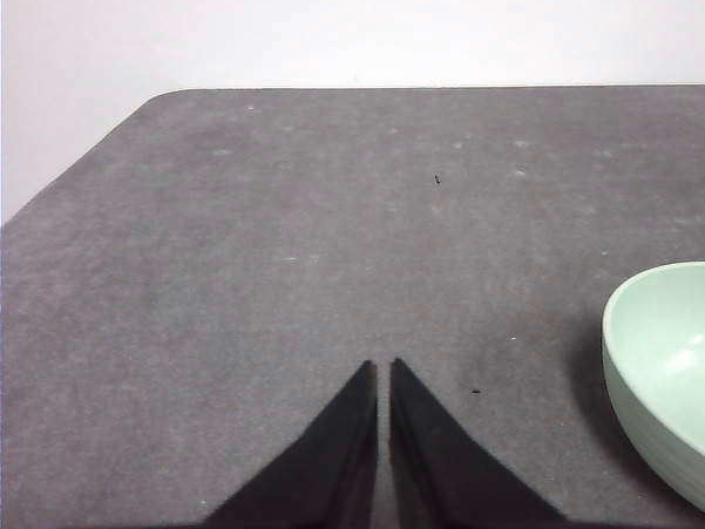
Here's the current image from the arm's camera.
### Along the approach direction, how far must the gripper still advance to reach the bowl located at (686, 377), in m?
I'd say 0.125 m.

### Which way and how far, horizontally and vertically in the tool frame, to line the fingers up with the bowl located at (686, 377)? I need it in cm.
Shift 15.1 cm to the right and 8.4 cm down.

